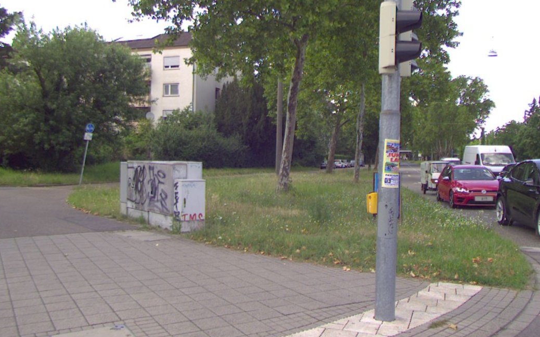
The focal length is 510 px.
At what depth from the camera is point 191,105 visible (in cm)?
5301

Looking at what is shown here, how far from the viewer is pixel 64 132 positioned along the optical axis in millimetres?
27174

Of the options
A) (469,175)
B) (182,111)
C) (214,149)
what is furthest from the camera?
(182,111)

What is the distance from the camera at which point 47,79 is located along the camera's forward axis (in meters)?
27.4

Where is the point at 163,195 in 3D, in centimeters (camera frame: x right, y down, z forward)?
(-233, 56, 1109)

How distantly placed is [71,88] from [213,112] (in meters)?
23.4

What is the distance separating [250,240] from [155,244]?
1.66m

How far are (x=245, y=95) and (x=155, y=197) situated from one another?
42610 millimetres

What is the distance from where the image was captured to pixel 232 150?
48686 mm

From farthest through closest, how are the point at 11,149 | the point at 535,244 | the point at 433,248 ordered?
the point at 11,149 > the point at 535,244 > the point at 433,248

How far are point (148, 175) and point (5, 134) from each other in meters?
19.8

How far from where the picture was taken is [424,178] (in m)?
25.5

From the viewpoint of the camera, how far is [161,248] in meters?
8.59

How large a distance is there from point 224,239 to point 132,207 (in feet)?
13.4

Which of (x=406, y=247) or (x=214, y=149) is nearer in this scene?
(x=406, y=247)

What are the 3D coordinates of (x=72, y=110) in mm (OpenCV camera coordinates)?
(-10754, -3039, 27476)

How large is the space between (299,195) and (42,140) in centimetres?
1850

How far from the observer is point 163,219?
11197mm

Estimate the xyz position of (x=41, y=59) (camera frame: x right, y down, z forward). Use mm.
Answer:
(-11766, -5372, 25863)

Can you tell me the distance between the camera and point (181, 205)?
34.9 ft

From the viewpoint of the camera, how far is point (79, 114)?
1096 inches

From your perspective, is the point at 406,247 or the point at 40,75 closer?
the point at 406,247

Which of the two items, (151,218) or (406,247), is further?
(151,218)
